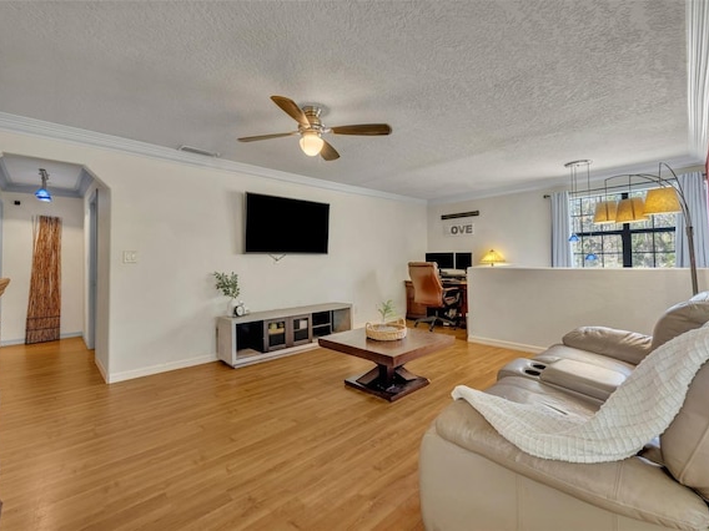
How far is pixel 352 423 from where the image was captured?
2390mm

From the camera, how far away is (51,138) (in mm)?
2903

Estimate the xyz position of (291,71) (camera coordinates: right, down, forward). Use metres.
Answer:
(-0.40, -1.23, 2.15)

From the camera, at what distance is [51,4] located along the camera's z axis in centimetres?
158

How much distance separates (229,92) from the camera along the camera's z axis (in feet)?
7.89

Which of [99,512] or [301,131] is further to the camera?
[301,131]

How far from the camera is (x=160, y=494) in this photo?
1669 millimetres

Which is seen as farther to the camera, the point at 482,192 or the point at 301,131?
the point at 482,192

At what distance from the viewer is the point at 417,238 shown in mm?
6730

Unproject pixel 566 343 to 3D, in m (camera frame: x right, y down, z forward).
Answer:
(1.60, 0.59, 2.62)

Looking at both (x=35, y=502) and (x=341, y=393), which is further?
(x=341, y=393)

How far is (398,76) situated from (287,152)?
178 centimetres

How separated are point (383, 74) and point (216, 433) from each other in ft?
8.57

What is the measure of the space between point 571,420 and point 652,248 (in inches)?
198

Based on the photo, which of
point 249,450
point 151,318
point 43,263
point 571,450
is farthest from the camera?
point 43,263

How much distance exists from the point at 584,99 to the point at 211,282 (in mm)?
3896

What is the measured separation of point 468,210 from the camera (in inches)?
250

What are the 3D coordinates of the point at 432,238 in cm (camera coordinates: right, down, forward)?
(155, -54, 686)

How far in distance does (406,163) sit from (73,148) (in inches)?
135

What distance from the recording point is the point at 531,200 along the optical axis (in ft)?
18.5

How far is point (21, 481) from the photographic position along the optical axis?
5.75 ft

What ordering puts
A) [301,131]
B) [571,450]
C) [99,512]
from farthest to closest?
[301,131]
[99,512]
[571,450]

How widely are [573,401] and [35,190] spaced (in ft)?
22.4
